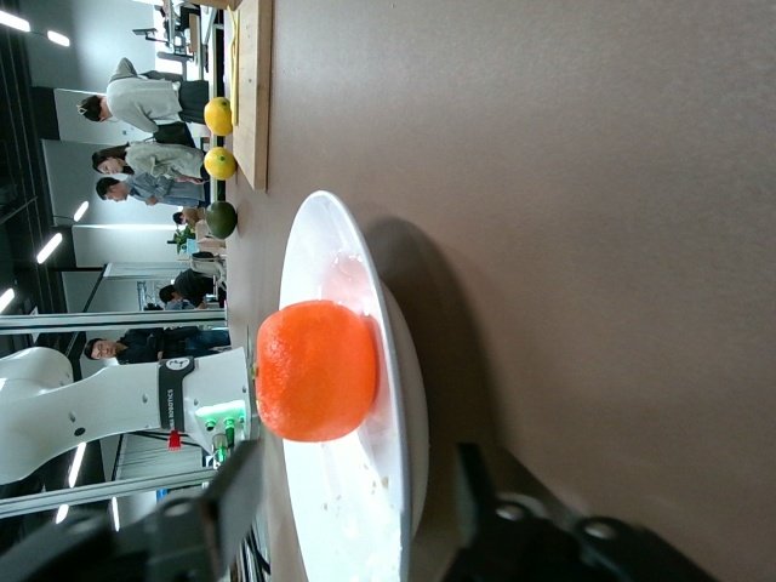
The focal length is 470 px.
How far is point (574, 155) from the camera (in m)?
0.12
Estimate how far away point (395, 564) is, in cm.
14.4
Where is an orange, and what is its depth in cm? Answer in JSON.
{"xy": [317, 378], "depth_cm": 21.5}
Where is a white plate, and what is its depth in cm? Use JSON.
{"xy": [357, 485], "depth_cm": 25.8}
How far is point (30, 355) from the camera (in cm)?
78.3
